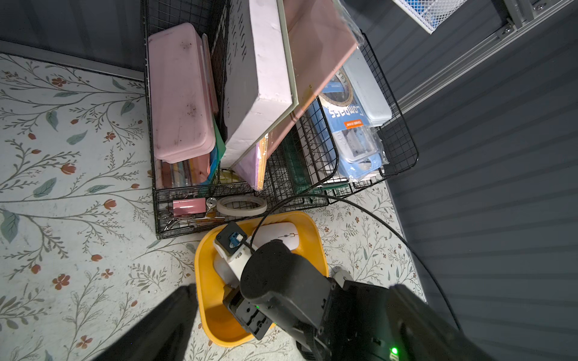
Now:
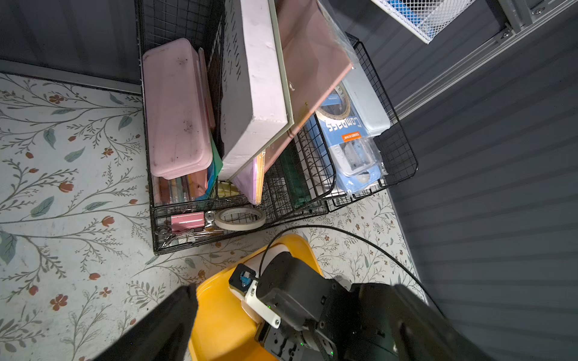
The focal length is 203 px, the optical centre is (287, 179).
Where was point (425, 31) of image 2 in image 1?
[428, 20]
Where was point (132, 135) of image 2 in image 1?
[134, 120]
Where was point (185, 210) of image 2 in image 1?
[187, 195]
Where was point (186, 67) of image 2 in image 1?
[190, 51]
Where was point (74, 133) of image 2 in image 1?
[77, 116]
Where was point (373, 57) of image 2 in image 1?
[376, 49]
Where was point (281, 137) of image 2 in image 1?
[284, 120]
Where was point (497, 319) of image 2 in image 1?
[493, 312]
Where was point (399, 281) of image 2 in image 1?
[397, 274]
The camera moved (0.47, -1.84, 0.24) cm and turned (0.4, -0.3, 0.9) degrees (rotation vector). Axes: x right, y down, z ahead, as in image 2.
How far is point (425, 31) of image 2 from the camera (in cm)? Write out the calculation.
In image 1: (428, 20)
Lens distortion: small, but non-square pixels can throw off triangulation
Estimated depth: about 31.1 cm
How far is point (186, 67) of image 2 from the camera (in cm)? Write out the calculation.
In image 1: (190, 51)
Lens distortion: small, but non-square pixels can throw off triangulation
Estimated depth: about 30.9 cm
